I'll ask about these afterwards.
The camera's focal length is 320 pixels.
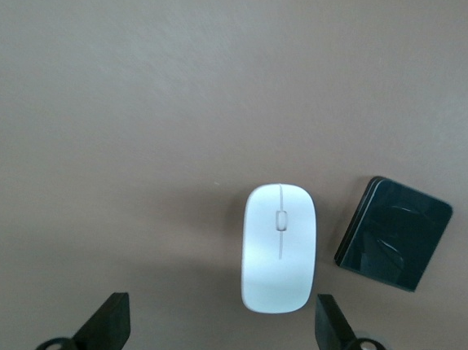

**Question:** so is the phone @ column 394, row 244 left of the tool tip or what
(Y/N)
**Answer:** N.

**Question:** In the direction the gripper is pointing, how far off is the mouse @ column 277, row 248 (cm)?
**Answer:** Approx. 8.8 centimeters.

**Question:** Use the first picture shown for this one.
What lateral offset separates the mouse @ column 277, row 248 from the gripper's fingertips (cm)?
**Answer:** Right by 3.8 centimeters.

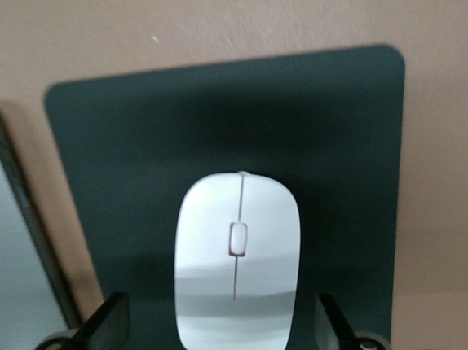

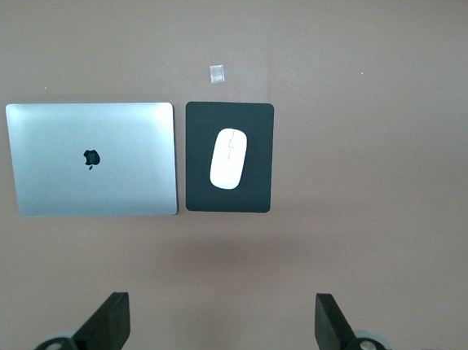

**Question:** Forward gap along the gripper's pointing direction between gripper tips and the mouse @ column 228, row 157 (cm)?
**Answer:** Approx. 43.3 centimeters.

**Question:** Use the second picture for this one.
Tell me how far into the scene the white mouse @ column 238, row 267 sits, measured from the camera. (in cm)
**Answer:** Approx. 15.1 centimeters.

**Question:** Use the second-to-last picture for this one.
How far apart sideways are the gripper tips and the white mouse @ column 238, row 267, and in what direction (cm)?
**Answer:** Right by 0.8 centimeters.

